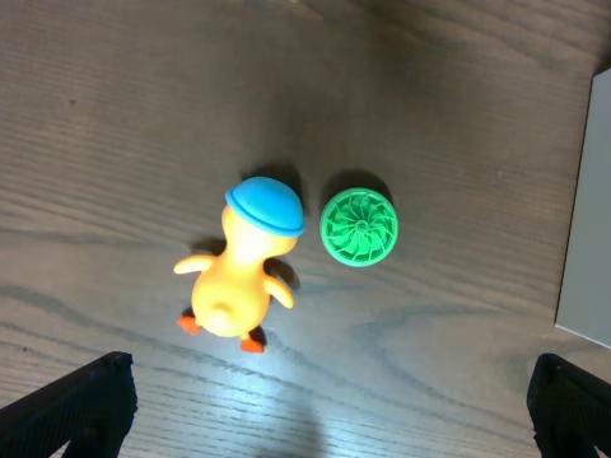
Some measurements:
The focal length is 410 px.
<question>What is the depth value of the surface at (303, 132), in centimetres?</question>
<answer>Estimated at 29.5 cm.</answer>
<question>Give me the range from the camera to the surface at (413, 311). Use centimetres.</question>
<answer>Estimated at 29.5 cm.</answer>
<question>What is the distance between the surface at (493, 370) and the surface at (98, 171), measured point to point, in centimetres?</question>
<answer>Around 31.8 cm.</answer>
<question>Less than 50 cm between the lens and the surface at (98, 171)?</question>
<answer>yes</answer>
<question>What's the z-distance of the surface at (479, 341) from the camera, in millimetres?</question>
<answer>The depth is 295 mm.</answer>
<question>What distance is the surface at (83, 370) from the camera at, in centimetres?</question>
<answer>About 8.4 cm from the camera.</answer>
